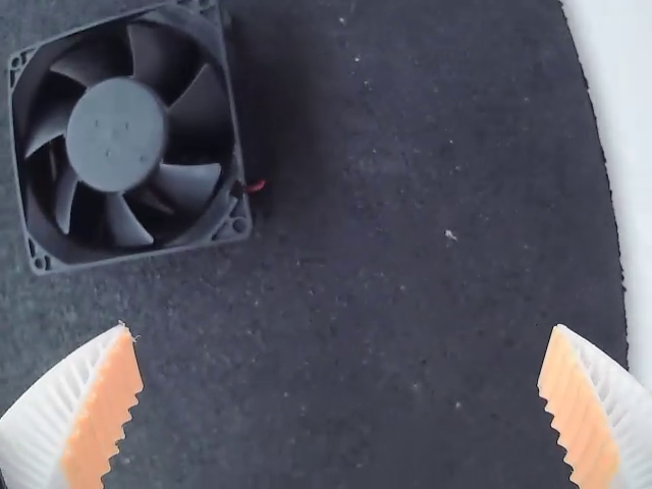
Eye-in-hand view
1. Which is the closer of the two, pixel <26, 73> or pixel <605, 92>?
pixel <26, 73>
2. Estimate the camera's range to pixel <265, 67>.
21.3 centimeters
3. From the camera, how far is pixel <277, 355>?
23.2 centimeters
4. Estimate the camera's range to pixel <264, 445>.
24.0 centimeters
